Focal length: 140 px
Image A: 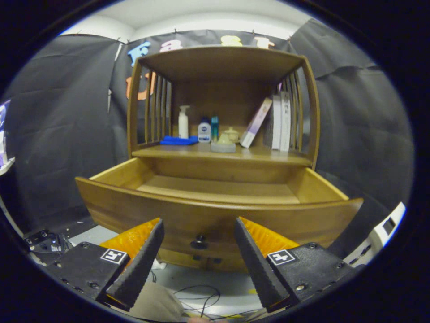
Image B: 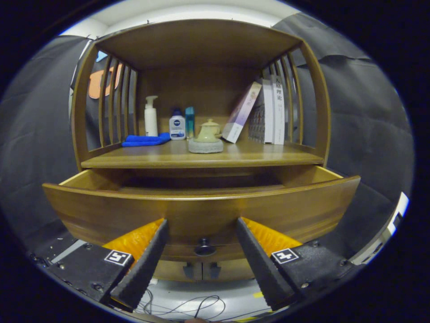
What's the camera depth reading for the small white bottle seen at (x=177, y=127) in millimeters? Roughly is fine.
515

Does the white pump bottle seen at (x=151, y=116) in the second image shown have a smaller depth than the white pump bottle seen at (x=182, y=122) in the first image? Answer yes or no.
Yes.

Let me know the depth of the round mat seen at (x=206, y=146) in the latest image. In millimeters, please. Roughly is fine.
294

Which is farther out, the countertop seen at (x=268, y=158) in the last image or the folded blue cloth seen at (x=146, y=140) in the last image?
folded blue cloth

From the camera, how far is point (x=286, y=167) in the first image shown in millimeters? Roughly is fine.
460

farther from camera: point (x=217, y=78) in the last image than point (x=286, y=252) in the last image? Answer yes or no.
Yes.

